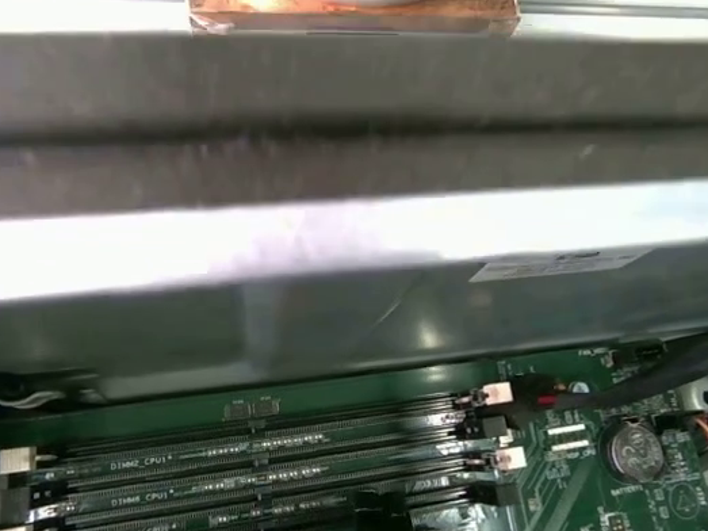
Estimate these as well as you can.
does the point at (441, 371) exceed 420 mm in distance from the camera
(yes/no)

No

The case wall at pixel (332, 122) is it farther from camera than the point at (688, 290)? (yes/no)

No

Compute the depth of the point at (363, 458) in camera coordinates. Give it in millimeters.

~173 mm

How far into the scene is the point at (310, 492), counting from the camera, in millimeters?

~167 mm

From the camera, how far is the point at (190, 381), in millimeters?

~168 mm

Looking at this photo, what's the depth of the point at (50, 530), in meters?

~0.147 m

